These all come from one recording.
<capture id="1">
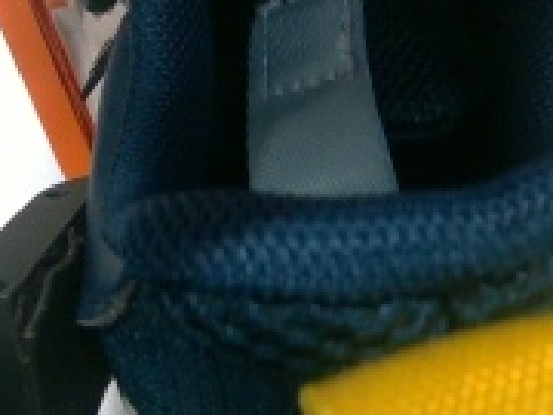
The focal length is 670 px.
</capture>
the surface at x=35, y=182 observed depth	19.3 cm
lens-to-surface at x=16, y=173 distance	19.5 cm
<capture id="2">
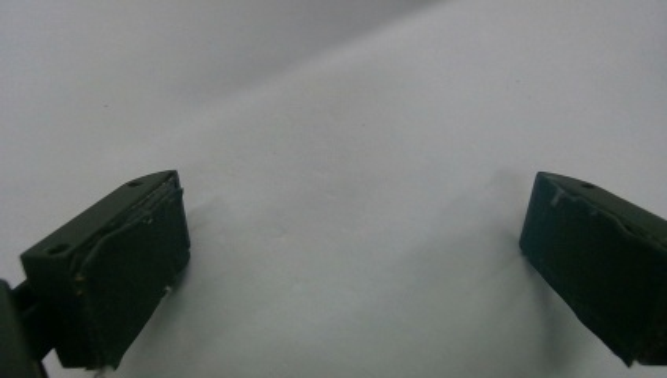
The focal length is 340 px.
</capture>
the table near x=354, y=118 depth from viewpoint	11.1 cm
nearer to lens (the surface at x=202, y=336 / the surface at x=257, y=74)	the surface at x=202, y=336
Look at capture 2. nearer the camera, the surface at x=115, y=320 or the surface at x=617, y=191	the surface at x=115, y=320
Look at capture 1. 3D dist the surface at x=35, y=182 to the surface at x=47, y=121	6.8 cm
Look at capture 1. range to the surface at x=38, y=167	19.6 cm
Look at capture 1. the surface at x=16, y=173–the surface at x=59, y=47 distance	7.1 cm
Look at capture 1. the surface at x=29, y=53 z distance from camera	12.0 cm
